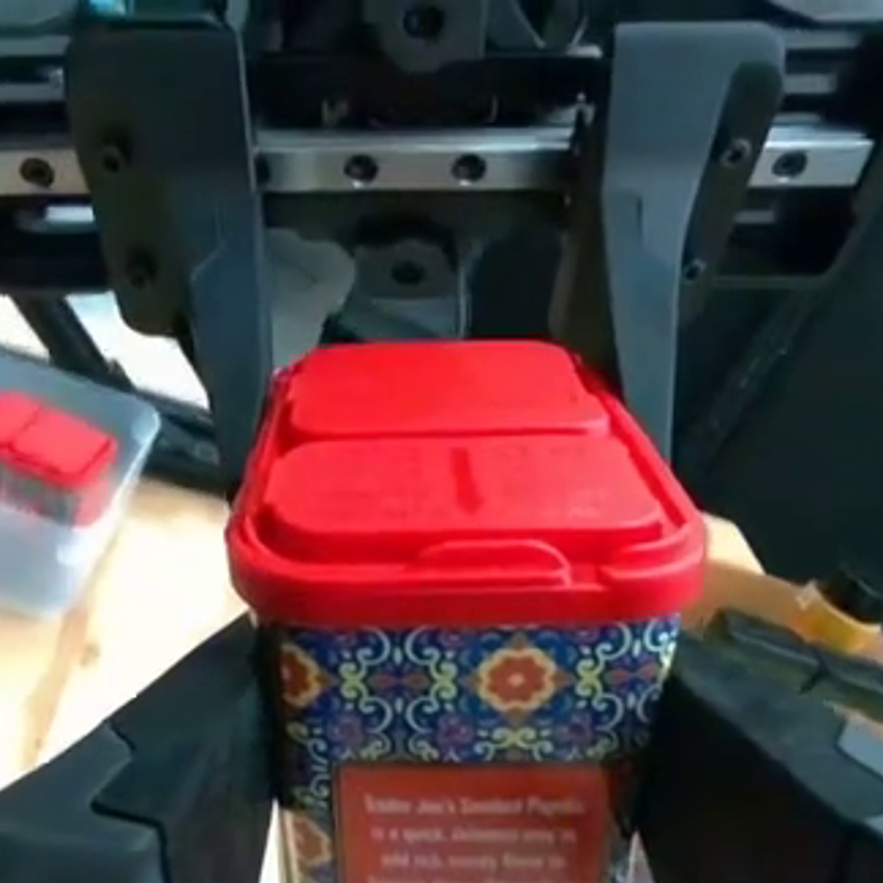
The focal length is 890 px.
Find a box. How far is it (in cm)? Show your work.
Position in the image: (467, 532)
Edges: (273, 660), (669, 660)
Size in pixels = 669 − 273 = 396 px
Actual size ≈ 3.9 cm
Depth = focal length × actual size / size in pixels = 890 × 3.9 / 396 = 8.8 cm
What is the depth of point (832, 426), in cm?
121.1
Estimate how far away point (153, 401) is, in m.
0.59
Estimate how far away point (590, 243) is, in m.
0.14
